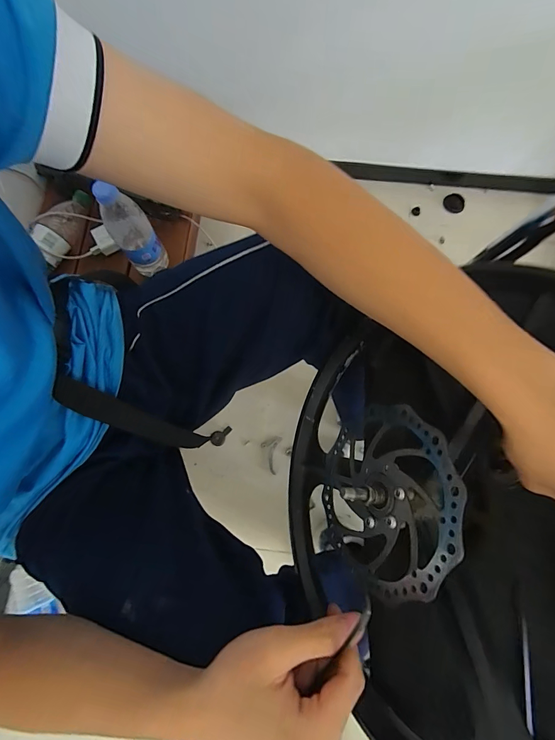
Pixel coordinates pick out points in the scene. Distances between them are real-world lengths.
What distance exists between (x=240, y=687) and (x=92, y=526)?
0.279 meters

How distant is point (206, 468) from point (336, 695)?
1.905ft

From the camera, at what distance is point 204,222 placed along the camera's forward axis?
709 millimetres

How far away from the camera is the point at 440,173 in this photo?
916 mm

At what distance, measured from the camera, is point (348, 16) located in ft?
1.534

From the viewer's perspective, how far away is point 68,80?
20.4 cm

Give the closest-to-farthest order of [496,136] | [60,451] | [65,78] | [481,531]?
[65,78] < [481,531] < [60,451] < [496,136]

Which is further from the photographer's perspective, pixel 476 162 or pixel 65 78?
pixel 476 162

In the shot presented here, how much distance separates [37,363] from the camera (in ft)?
1.109

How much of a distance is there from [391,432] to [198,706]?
23.0 cm

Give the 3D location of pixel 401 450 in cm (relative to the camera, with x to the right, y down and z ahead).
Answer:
(9.9, 6.4, 29.0)

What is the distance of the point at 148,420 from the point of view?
1.485 feet

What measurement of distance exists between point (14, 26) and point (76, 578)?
0.456 meters

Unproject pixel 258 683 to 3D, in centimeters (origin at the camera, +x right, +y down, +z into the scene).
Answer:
(-1.2, 19.3, 22.3)

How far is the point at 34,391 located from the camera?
348 mm

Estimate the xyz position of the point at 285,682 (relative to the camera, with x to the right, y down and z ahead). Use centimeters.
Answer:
(0.5, 19.7, 22.9)

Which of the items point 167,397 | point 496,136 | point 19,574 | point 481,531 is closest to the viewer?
point 481,531

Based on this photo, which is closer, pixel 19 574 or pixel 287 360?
pixel 287 360

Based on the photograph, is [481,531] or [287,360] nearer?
[481,531]

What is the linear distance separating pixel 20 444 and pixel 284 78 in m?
0.711

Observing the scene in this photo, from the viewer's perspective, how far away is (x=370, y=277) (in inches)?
9.79

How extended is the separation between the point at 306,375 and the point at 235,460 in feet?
0.792

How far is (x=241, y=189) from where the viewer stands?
0.802 feet
